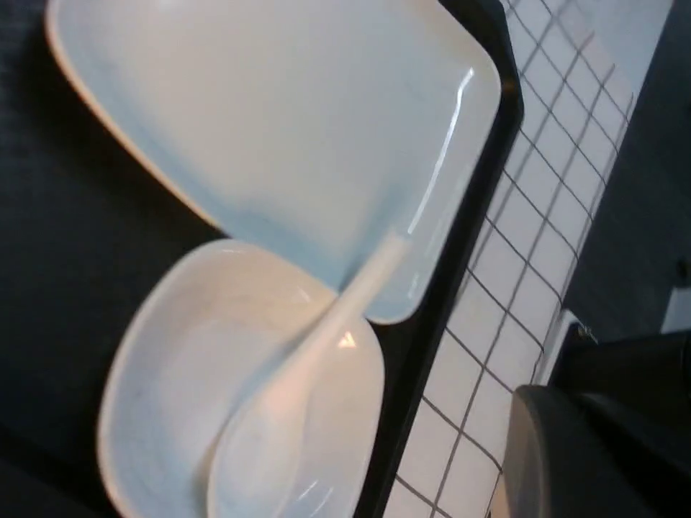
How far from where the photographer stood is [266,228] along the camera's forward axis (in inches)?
12.78

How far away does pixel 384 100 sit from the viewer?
402mm

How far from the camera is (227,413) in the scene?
0.934 ft

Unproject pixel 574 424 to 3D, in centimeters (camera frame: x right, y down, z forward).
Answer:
(3.5, 2.6, 10.2)

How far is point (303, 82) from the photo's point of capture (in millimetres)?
364

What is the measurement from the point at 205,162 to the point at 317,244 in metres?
0.072

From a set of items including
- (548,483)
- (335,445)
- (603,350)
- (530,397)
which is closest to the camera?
(548,483)

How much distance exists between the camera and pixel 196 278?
266mm

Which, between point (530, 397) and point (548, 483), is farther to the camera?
point (530, 397)

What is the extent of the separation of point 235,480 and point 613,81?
50.0 cm

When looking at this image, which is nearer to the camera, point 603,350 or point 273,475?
point 273,475

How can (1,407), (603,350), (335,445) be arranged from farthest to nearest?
(603,350), (335,445), (1,407)

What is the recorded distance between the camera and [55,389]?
9.72 inches

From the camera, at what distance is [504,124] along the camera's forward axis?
1.530ft

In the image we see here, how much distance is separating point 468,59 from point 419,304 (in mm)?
190

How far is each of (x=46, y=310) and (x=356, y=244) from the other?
16.6 cm

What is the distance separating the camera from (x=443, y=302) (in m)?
0.384

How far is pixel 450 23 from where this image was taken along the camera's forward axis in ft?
1.503

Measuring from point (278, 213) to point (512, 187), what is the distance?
8.04 inches

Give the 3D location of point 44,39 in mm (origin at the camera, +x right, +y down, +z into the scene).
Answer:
(-129, -94, 278)

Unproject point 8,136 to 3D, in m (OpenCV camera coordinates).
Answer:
(-0.136, -0.049, 0.259)

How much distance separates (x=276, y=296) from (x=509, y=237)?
0.207m
